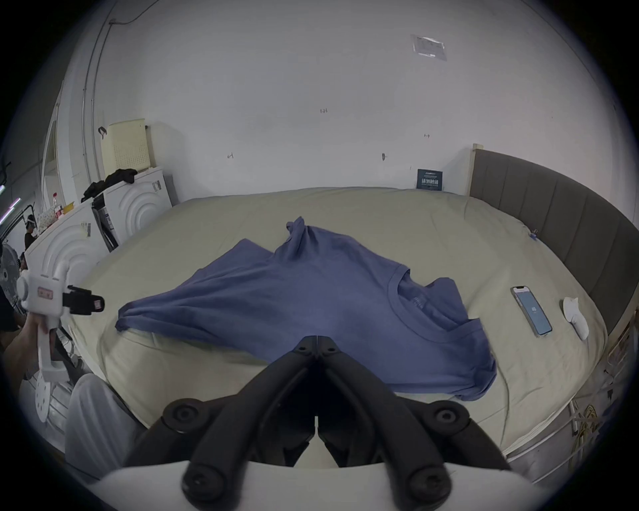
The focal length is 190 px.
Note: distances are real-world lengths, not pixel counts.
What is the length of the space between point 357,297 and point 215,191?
4.426 ft

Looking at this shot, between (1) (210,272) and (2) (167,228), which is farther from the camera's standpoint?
(2) (167,228)

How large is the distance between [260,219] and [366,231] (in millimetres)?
381

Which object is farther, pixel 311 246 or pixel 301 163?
pixel 301 163

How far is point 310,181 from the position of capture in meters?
1.113

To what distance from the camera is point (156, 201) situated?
3.300ft

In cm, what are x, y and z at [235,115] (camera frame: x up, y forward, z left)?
(89.3, 90.5, 53.4)

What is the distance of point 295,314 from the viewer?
0.285m

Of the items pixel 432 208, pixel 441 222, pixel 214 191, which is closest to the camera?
pixel 441 222

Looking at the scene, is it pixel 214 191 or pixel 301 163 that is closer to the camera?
pixel 301 163

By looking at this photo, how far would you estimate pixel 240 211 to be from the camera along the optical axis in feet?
2.577

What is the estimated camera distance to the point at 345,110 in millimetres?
854

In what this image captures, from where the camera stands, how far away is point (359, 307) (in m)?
0.291

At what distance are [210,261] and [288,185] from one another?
0.837 metres

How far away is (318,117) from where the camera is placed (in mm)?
893

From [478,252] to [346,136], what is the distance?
2.983 ft

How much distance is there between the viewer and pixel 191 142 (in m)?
1.009

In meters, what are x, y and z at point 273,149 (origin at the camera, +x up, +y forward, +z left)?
(0.654, 1.024, 0.282)

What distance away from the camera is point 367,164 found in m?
1.016

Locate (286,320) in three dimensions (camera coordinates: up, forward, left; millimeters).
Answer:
(-99, 275, 50)

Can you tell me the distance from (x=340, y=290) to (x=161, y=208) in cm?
148.5

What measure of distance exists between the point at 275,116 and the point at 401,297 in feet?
3.801

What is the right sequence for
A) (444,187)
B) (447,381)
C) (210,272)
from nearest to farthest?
(447,381) < (210,272) < (444,187)
